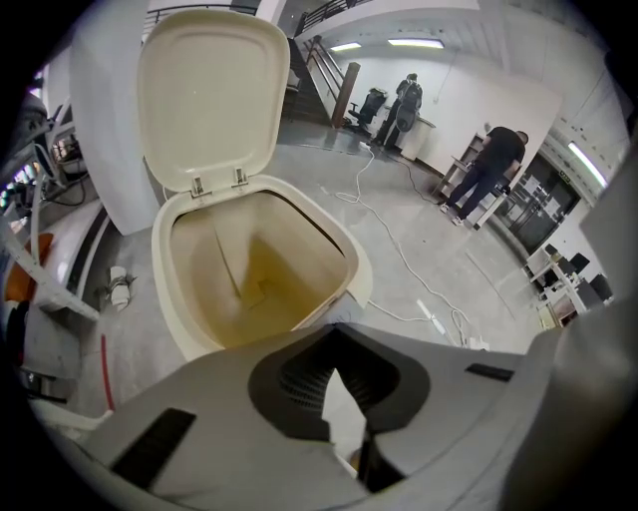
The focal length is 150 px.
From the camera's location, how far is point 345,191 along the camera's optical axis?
3.599 feet

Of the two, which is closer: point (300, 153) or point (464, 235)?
point (300, 153)

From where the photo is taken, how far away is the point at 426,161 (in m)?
2.15

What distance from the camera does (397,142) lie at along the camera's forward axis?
2.39 metres

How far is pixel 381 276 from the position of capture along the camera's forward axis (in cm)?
65.7

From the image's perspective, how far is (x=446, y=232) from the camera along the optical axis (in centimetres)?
124.1

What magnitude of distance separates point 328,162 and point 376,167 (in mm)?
483

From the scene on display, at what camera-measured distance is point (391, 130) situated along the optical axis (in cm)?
190.8

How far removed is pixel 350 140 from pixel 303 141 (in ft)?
2.92

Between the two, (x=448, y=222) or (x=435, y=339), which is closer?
(x=435, y=339)

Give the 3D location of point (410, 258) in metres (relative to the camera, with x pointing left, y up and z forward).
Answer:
(-0.469, -0.046, 0.801)

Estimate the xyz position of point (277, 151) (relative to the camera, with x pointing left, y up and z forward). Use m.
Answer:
(0.278, 0.547, 0.713)

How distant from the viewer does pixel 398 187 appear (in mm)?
1529

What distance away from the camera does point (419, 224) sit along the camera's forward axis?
113.7 cm

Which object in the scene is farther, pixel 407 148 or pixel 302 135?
pixel 407 148

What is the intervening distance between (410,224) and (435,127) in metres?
2.18

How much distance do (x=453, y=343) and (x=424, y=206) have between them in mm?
1440
